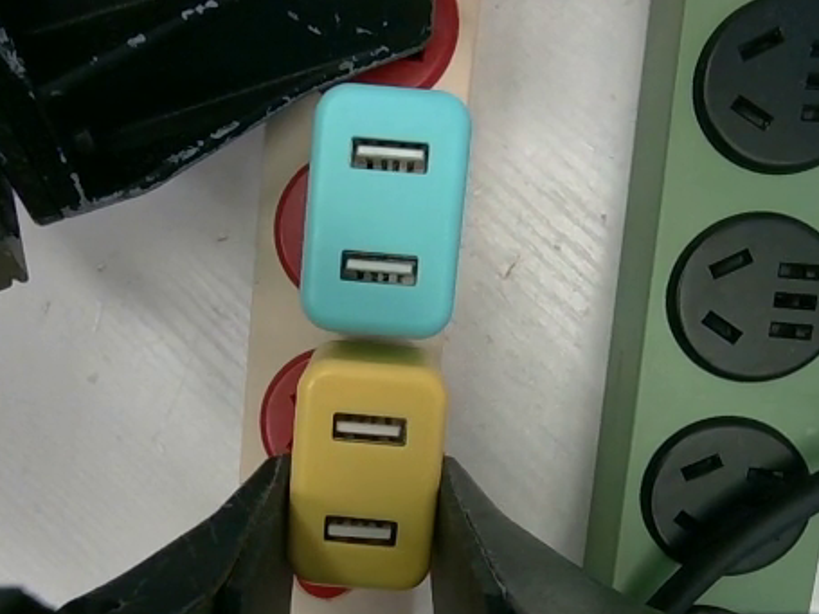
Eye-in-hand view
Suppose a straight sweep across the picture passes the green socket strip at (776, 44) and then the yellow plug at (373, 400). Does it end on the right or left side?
left
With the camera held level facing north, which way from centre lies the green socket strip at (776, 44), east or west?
east
